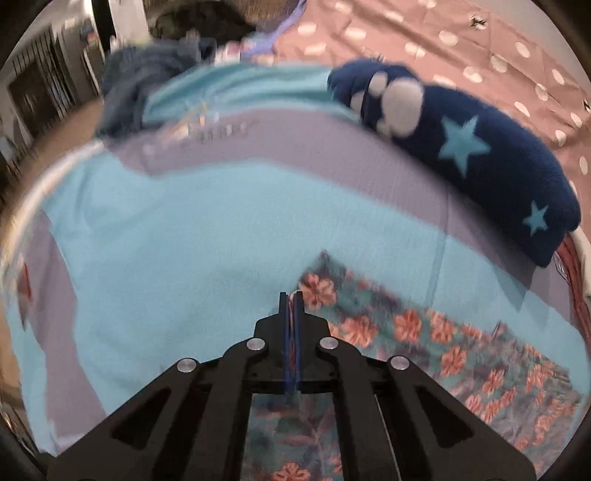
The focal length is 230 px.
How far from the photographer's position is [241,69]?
1.485 feet

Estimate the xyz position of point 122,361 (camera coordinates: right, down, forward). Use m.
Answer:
(-0.121, 0.086, 0.110)

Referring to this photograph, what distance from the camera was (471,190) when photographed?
0.152m

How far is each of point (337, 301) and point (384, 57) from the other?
66.7 cm

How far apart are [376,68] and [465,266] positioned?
0.240 metres

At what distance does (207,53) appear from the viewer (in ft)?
1.729

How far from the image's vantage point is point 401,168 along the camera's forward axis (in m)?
0.191

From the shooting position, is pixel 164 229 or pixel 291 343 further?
pixel 164 229

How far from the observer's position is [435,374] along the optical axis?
9.6 centimetres

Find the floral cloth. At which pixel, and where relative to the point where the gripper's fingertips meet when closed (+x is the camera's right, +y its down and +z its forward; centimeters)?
(425,344), offset (7.6, 2.4, -2.3)

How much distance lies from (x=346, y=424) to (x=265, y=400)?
68mm

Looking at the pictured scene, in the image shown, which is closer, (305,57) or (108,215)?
(108,215)

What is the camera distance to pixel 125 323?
12.8 centimetres

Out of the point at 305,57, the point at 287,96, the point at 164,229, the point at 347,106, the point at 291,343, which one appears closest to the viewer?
the point at 291,343

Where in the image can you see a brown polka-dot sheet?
(480, 44)

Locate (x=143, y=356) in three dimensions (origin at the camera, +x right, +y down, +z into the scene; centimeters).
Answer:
(-10.0, 7.8, 11.3)

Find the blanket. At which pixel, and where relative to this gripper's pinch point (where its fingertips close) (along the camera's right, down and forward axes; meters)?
(203, 237), offset (-0.068, -0.039, 0.033)

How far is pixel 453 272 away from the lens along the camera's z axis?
13.3 cm

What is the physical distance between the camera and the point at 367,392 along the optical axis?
5.3 centimetres

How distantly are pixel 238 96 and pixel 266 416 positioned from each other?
1.693 feet
